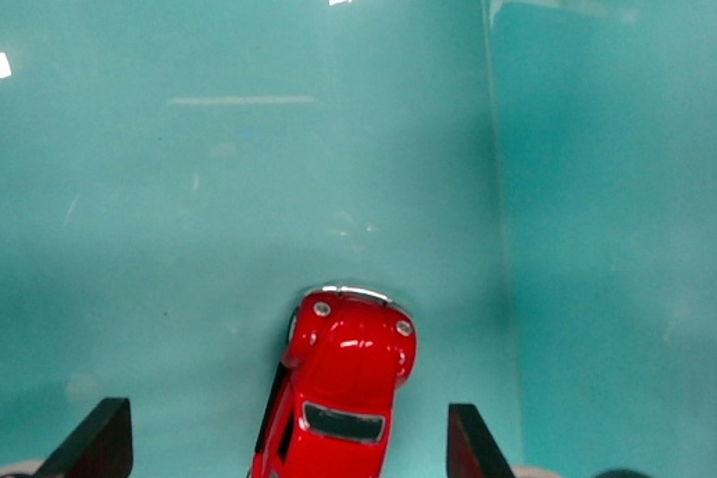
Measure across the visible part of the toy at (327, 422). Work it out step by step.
Real span ≈ 4.8 cm
Endpoints: (267, 406), (388, 439)
Span in pixels = √((388 − 267)² + (439 − 406)²) = 125 px
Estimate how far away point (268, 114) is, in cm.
19.3
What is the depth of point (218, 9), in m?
0.184
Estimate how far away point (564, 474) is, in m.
0.204
